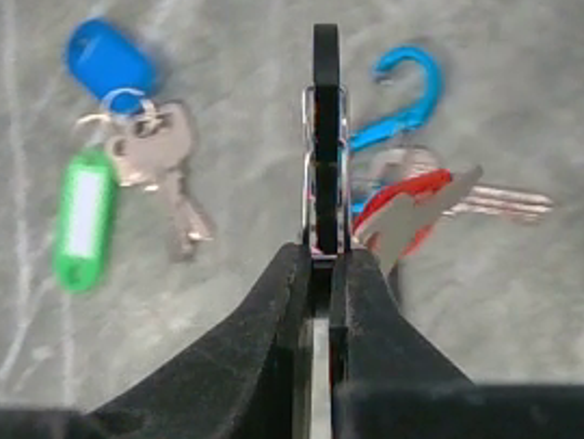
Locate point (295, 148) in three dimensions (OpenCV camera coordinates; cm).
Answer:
(0.1, -2.2, 26.4)

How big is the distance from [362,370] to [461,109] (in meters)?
0.162

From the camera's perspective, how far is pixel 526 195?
22.7 cm

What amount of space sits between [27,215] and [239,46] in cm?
10.3

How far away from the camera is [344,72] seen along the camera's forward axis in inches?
10.15

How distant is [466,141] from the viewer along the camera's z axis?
0.780 ft

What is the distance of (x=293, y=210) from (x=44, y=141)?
0.351 feet

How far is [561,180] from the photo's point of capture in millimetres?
224

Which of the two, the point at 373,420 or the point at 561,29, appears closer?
the point at 373,420

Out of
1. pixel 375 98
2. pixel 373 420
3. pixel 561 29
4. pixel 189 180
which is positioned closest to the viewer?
pixel 373 420

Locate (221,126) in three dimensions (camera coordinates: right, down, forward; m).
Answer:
(-0.022, -0.030, 0.278)

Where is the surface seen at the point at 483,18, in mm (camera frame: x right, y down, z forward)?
(55, -58, 237)

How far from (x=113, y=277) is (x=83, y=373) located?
0.112ft

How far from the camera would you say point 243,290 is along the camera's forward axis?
0.270 meters

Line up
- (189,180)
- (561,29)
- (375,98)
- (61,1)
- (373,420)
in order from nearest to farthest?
1. (373,420)
2. (561,29)
3. (375,98)
4. (189,180)
5. (61,1)

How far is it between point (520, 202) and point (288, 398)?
156 millimetres

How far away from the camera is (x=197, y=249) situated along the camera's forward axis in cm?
27.9

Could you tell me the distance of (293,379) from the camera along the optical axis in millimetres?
91

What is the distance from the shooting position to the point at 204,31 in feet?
0.932

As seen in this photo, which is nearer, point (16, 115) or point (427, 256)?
point (427, 256)

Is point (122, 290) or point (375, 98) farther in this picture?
point (122, 290)

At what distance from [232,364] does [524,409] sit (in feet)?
0.207

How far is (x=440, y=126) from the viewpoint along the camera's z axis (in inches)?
9.50
